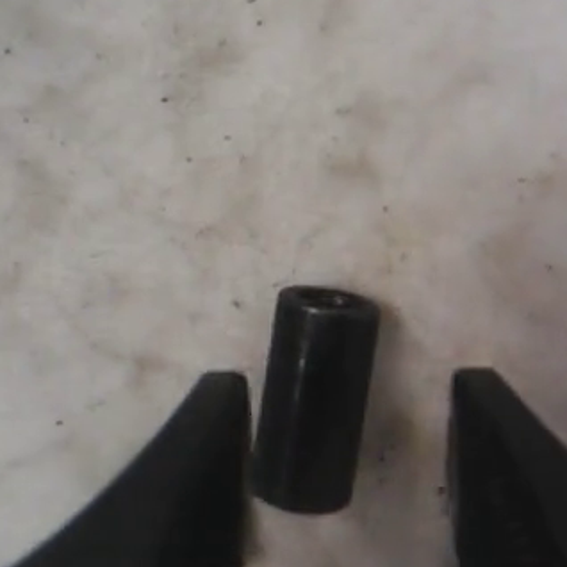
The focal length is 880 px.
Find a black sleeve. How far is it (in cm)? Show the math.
Pixel: (311, 398)
Endpoints: (296, 513), (332, 289)
Apparent size = √((332 - 296)² + (513 - 289)²) = 227 px
Physical size ≈ 3.6 cm
Distance from the camera = focal length × physical size / apparent size = 880 × 3.6 / 227 = 14.0 cm
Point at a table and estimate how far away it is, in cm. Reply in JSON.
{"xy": [45, 68], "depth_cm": 15.7}
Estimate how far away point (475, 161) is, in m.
0.152
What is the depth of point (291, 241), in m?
0.155
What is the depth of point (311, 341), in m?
0.141
